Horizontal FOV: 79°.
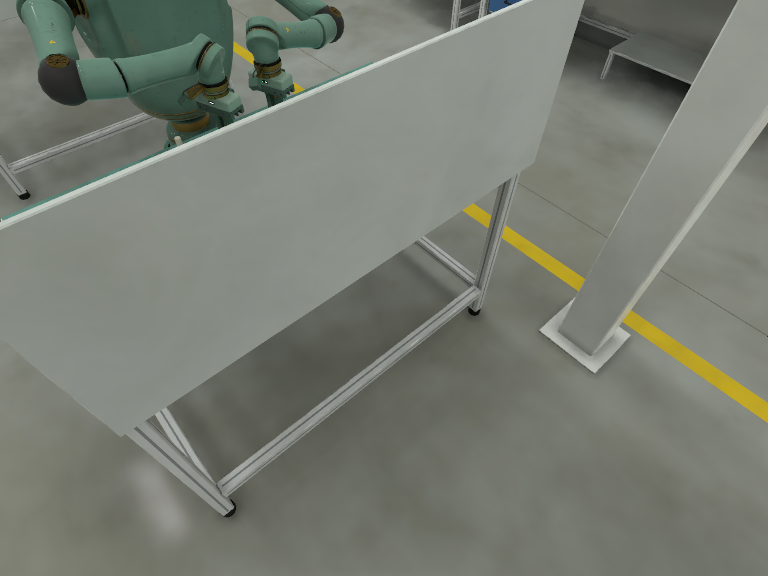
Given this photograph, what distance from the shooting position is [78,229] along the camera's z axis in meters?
0.551

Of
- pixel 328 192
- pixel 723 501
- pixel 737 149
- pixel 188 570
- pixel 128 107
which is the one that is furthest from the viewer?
pixel 128 107

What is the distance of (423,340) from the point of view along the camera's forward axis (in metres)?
1.684

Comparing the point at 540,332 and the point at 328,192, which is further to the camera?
the point at 540,332

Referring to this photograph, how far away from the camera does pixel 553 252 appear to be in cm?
214.9

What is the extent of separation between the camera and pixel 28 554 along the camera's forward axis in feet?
4.560

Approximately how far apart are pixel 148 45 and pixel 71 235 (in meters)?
0.907

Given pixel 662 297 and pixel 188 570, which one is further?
pixel 662 297

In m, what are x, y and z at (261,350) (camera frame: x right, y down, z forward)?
(-0.482, 0.246, 1.824)

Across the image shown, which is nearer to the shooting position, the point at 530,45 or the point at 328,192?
the point at 328,192

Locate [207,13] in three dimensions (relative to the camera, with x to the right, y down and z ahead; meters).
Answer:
(-0.480, -0.747, 1.260)

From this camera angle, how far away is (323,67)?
3.209 meters

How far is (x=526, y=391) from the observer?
1.720 metres

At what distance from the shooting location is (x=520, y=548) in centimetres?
140.3

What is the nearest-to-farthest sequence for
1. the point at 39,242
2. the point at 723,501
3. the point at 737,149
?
the point at 39,242, the point at 737,149, the point at 723,501

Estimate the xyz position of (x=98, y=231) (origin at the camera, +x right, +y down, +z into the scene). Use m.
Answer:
(-0.350, -0.069, 0.569)

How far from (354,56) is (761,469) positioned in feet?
10.565

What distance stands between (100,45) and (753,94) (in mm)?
1521

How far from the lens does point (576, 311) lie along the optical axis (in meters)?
1.724

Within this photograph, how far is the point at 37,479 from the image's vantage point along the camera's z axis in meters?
1.522

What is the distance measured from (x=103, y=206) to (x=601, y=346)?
5.819 feet

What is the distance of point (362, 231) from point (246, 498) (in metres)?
1.037

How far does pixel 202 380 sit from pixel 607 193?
2.240 meters
